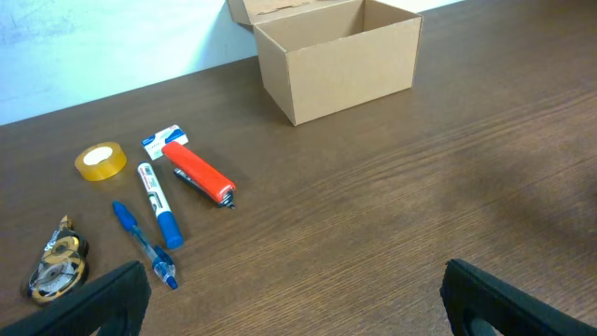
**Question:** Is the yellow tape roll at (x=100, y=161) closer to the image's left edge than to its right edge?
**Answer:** yes

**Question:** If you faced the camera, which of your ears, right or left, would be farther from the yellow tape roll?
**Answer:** left

